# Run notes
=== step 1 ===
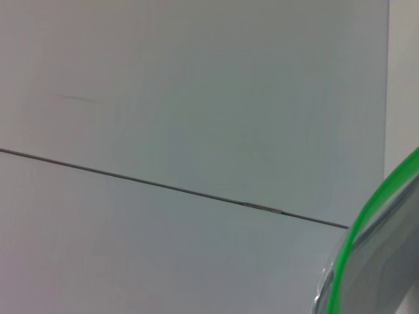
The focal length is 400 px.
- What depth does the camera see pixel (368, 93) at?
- 459 millimetres
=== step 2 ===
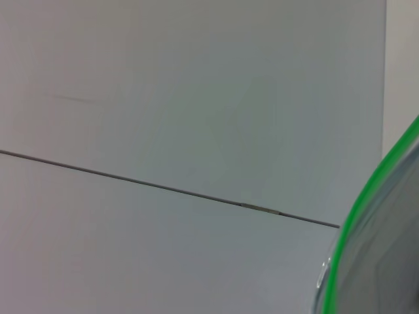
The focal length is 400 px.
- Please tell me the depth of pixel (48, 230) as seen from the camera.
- 411 millimetres
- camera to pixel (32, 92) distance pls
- 432 millimetres
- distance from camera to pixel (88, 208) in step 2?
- 419 millimetres
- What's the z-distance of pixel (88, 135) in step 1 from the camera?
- 429 millimetres
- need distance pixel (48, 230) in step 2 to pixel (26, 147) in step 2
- 90 millimetres
